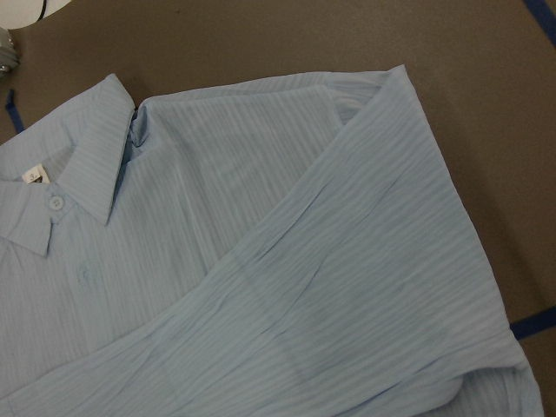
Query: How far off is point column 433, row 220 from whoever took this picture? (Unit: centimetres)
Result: approx. 24 centimetres
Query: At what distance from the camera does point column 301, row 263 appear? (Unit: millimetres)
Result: approx. 276 millimetres
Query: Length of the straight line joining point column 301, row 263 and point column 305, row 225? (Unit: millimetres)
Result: approx. 26 millimetres
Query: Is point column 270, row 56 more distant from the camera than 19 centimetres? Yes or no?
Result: yes
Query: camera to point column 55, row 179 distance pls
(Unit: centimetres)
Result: approx. 35 centimetres
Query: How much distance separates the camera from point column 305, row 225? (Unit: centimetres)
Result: approx. 28 centimetres
